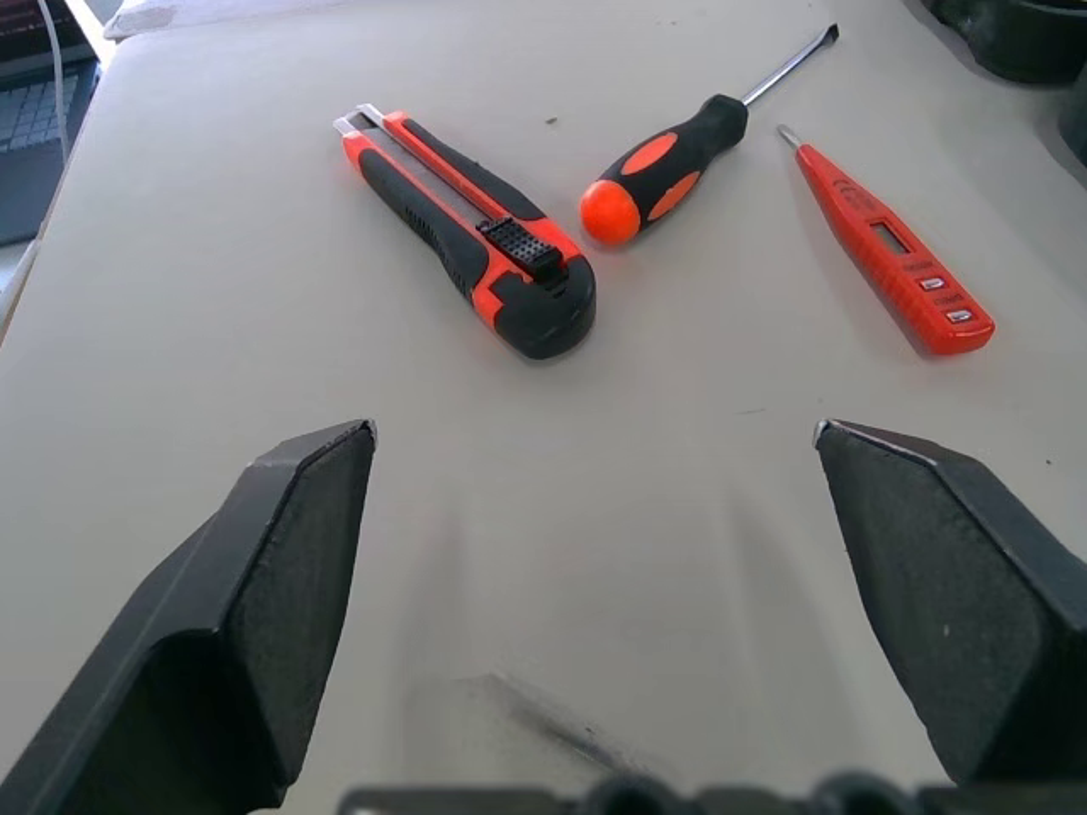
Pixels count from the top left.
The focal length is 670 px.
To hold on to the slim orange tester screwdriver at (948,321) with a single half-width crop, which side should I cut away, right or left? Answer: left
Would a coin placed midway between the slim orange tester screwdriver at (948,321) and the orange-and-black screwdriver at (654,177) be on the left of the orange-and-black screwdriver at (654,177) in the photo? Answer: no
